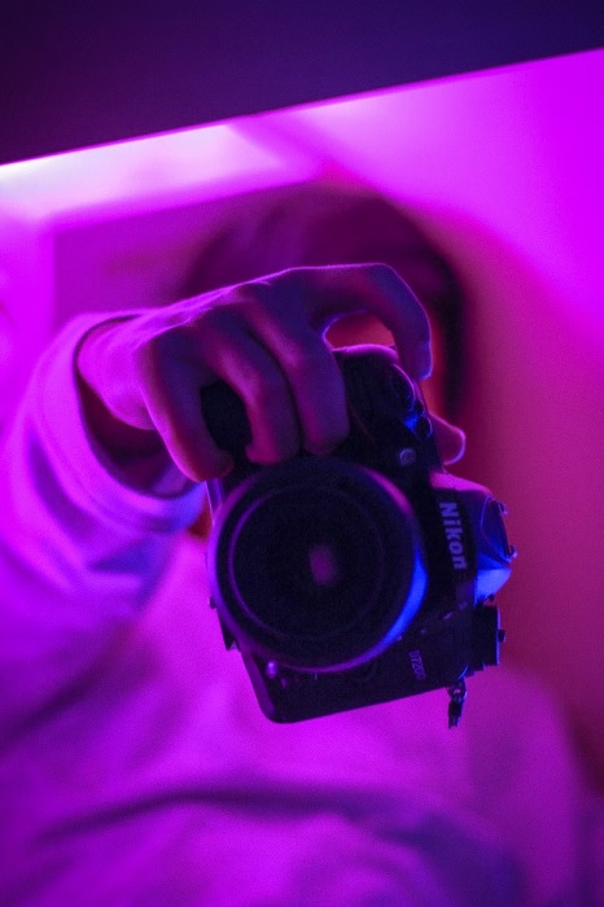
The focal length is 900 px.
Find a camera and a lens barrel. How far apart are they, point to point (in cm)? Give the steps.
Camera: pixel (355, 556), depth: about 34.1 cm
Lens barrel: pixel (318, 564), depth: about 34.5 cm
Difference across the image: about 1.5 cm
Depth difference = 34.5 - 34.1 = 0.4 cm
Distance = sqrt(difference across the image^2 + depth difference^2) = sqrt(1.5^2 + 0.4^2) = 1.6 cm
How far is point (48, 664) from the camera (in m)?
0.495
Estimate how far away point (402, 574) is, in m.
0.330
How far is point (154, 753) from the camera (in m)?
0.499
